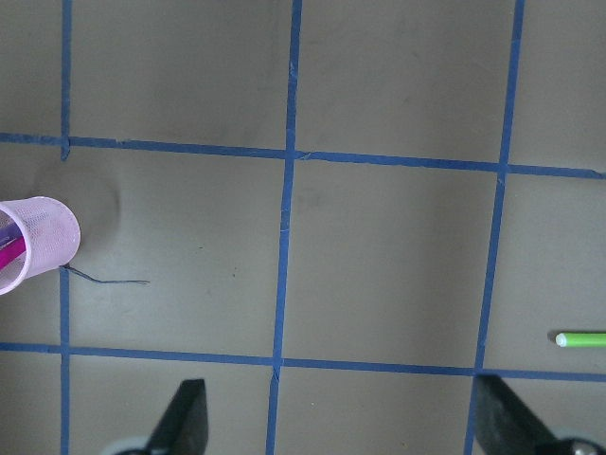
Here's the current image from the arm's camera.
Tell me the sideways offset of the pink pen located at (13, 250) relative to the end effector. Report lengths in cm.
Left by 31.7 cm
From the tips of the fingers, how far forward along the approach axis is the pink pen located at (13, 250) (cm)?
29.8 cm
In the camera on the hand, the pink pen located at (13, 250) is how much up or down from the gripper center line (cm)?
Up by 0.7 cm
